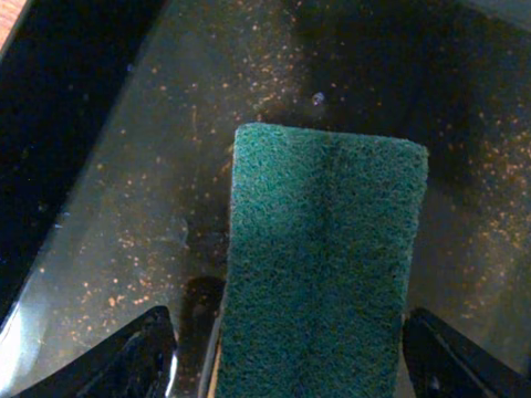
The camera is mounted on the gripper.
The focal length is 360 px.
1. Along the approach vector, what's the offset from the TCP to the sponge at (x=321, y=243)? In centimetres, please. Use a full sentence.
The sponge at (x=321, y=243) lies ahead of the gripper tips, along the gripper axis, by 1.0 centimetres.
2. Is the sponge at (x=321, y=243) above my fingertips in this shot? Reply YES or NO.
YES.
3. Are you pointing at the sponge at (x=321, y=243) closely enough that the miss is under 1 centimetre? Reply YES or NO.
NO.
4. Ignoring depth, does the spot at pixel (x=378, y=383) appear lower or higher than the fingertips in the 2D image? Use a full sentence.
The spot at pixel (x=378, y=383) is lower in the 2D image.
